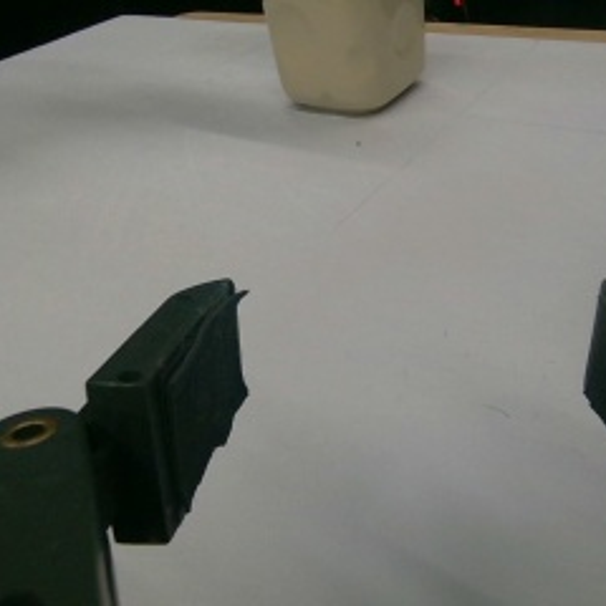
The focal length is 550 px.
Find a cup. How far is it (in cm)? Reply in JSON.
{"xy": [344, 49], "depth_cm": 31.3}
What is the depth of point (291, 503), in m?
0.152
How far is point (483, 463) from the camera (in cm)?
15.6
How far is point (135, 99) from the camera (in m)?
0.417
